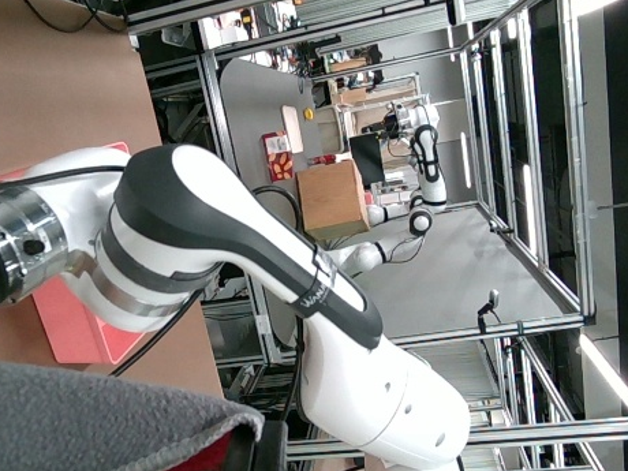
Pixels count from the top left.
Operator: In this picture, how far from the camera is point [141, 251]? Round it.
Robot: 39 cm
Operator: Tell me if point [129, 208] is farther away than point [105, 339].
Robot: No
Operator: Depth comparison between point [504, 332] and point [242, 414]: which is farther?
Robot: Point [504, 332]
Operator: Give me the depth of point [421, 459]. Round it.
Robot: 51 cm
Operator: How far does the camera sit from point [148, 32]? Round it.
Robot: 123 cm
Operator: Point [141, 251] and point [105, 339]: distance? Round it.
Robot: 49 cm
